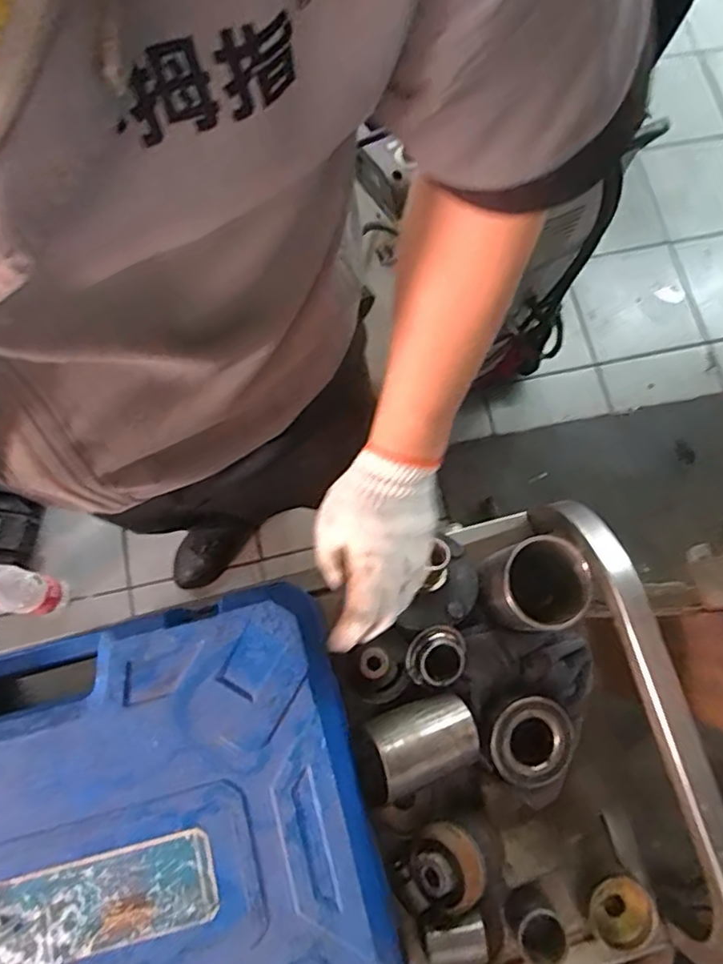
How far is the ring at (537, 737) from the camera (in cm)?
56.5
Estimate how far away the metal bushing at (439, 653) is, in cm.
57.2
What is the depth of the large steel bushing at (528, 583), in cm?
58.6
